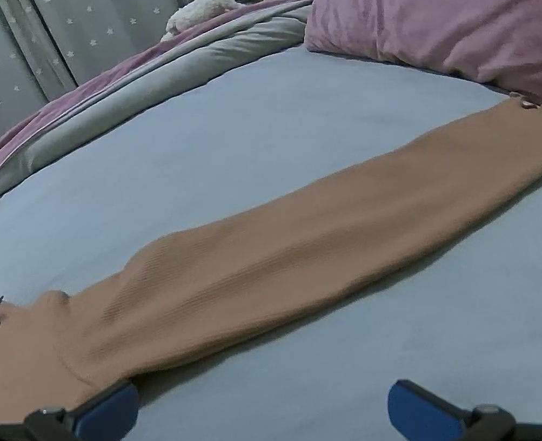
The actual distance between the spot at pixel (326, 62) and the spot at pixel (167, 48) is close to 16.6in.
The distance between the lens and the spot at pixel (212, 220) is 12.8in.
The photo places the spot at pixel (490, 96) at a depth of 13.0in.
With the spot at pixel (320, 105) set to zero depth, the spot at pixel (326, 62) sits at 6.9in.
The spot at pixel (287, 373) sits 7.1in from the camera.
The range from the camera to the spot at pixel (167, 48) is 33.9in.
The distance from the camera to the spot at pixel (338, 116) is 16.1in.
Measured in 3D, the distance from the spot at pixel (490, 96) to the spot at pixel (320, 105) is 7.8in.
